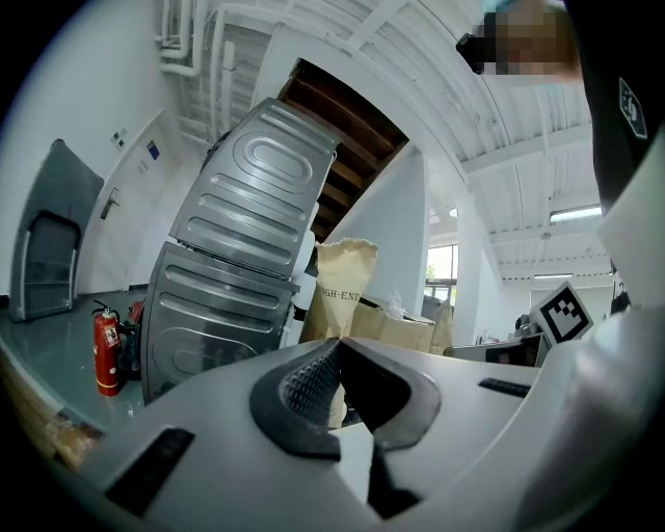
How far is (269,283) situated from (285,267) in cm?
8.3

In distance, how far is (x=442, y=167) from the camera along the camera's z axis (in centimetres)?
132.0

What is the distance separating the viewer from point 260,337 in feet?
1.689

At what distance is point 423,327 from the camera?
21.40 inches

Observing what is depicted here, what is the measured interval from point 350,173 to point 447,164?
1.047m

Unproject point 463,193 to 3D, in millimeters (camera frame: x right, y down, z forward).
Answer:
(1601, -867, 1516)

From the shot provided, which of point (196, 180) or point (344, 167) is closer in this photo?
point (196, 180)

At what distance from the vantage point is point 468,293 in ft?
4.237

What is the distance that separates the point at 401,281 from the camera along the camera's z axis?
109.4cm

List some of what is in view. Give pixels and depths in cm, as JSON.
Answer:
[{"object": "toothbrush packet", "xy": [340, 291], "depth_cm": 11.3}]

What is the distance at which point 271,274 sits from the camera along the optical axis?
553mm

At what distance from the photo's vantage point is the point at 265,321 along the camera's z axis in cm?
53.0

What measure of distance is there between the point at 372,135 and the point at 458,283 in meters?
1.751

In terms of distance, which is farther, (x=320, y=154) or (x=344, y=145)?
(x=344, y=145)

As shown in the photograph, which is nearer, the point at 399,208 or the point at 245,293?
the point at 245,293

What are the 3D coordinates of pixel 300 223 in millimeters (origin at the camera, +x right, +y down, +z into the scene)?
(-137, -163, 622)

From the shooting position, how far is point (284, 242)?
58.1 centimetres

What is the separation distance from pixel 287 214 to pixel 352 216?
1452mm
